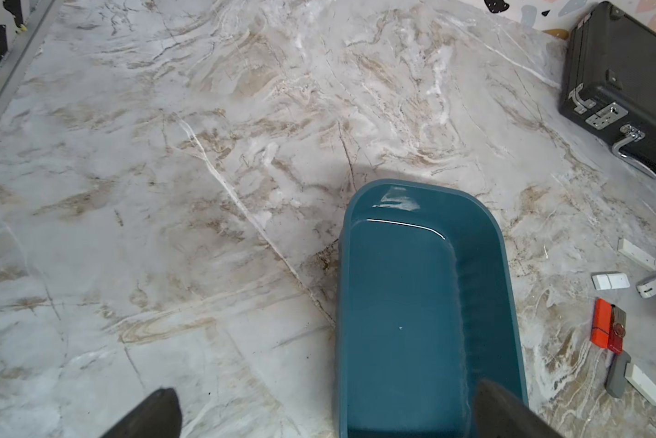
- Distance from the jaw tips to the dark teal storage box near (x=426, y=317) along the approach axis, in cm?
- Something like 18.5 centimeters.
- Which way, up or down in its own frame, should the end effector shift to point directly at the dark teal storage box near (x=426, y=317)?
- It's down in the gripper's frame.
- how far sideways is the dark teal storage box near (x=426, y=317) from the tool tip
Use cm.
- 10.2 centimeters right, roughly.
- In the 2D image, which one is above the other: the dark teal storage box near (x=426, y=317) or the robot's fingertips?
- In the 2D image, the dark teal storage box near (x=426, y=317) is above the robot's fingertips.
